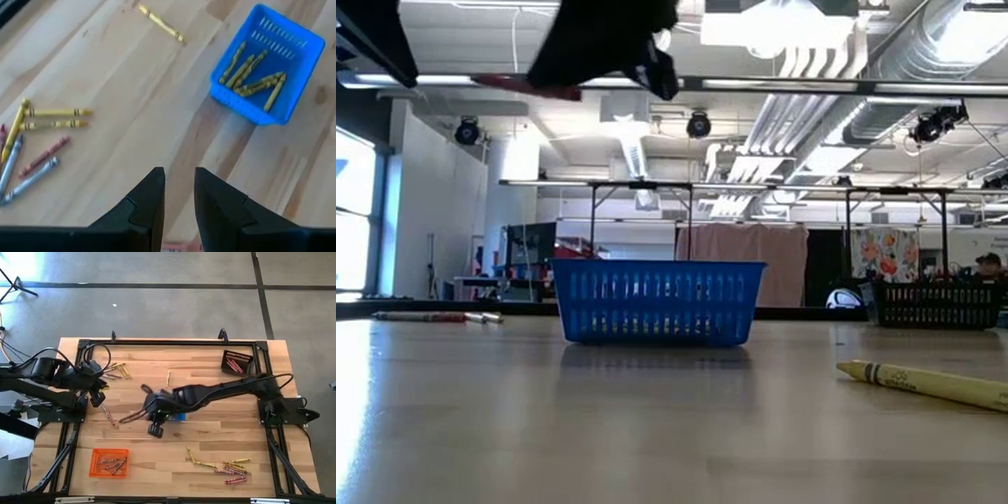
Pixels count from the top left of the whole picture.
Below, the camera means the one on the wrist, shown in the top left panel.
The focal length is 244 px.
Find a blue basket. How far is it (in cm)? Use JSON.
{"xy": [266, 64], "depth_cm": 38.9}
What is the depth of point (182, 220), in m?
0.32
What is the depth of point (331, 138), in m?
0.37
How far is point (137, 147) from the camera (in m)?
0.34
